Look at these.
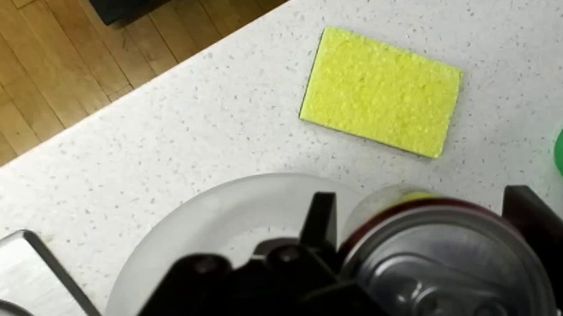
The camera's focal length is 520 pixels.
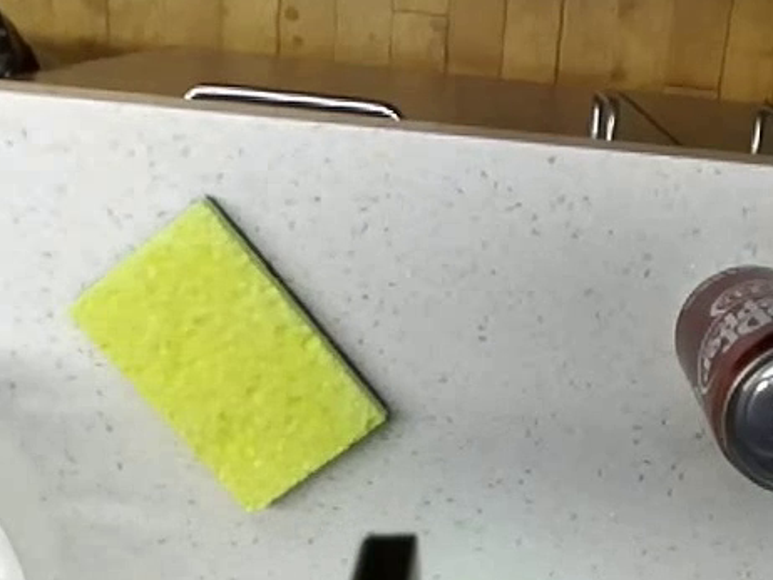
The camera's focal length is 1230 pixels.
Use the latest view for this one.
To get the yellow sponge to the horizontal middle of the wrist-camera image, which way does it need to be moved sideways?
right

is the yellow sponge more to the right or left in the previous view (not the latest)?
right

